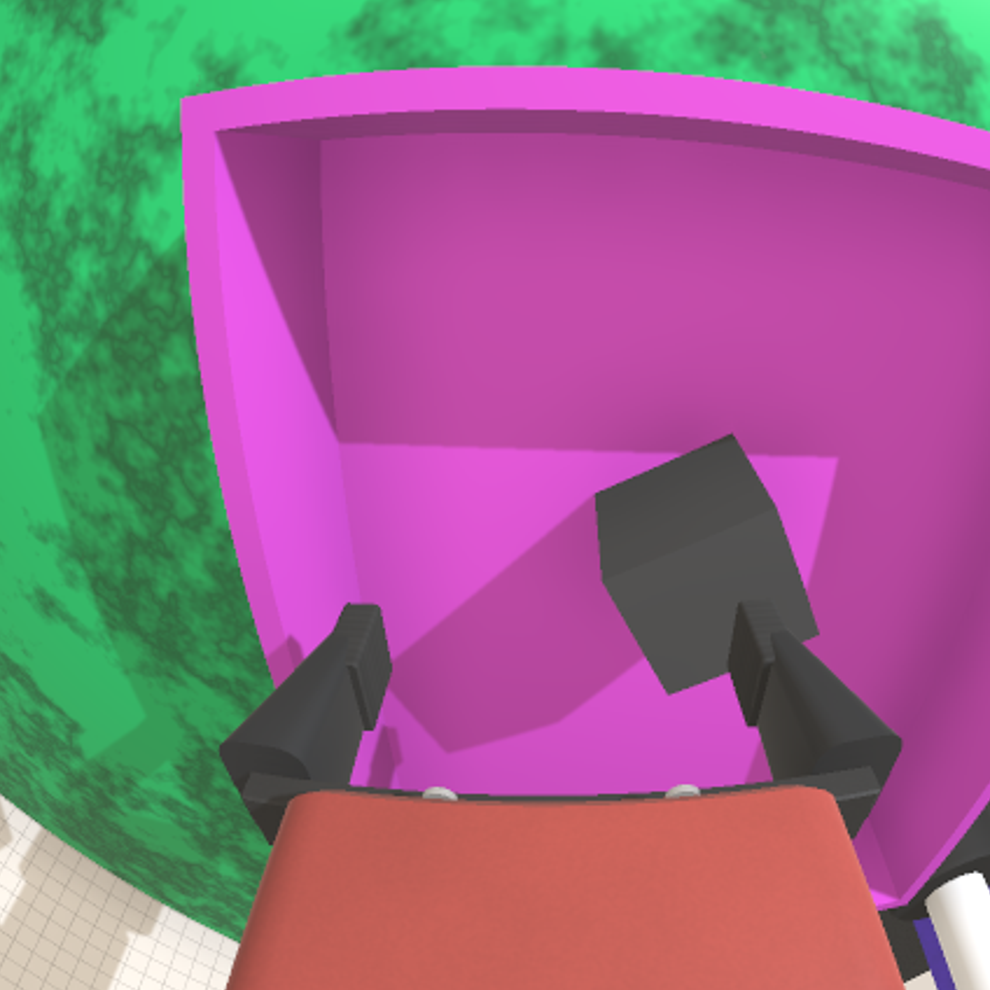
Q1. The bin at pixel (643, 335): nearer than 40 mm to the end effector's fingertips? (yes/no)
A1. no

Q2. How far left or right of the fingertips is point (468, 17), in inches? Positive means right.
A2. -0.9

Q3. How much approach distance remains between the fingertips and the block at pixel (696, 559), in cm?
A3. 1.9

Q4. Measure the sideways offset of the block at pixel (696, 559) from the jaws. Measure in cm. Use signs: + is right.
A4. +3.2

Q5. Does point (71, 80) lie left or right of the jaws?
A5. left

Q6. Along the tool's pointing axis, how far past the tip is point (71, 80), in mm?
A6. 65

